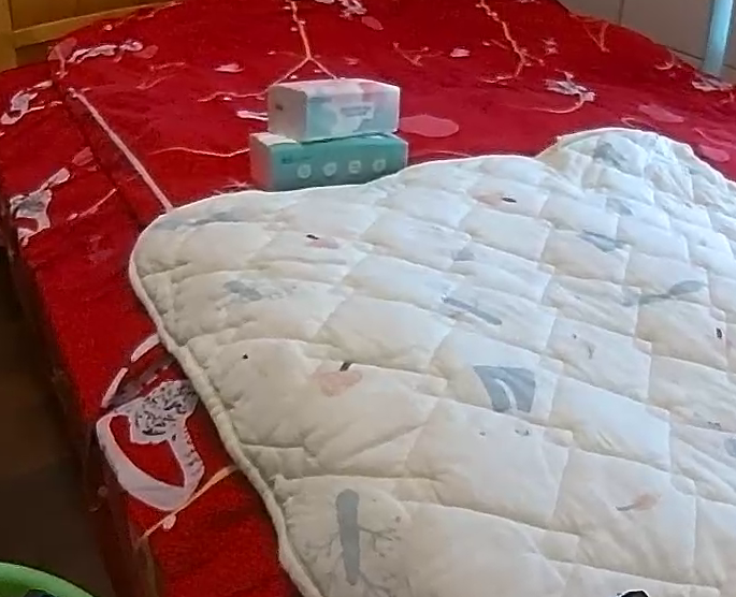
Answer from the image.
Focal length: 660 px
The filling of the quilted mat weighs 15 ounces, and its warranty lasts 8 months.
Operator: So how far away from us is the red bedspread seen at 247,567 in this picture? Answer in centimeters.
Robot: 35.6
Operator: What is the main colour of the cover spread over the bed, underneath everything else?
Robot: Red
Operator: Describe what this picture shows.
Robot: A pale quilted mat with small printed motifs lies on a bed with a red patterned cover, beside two stacked packs in teal and white.
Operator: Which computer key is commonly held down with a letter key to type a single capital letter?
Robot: The Shift key is held down to type a single capital letter.
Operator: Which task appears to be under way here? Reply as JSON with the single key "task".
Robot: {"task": "spreading out or folding a quilted mat on a bed"}
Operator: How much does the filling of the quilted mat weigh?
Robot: The filling of the quilted mat weighs 15 ounces.
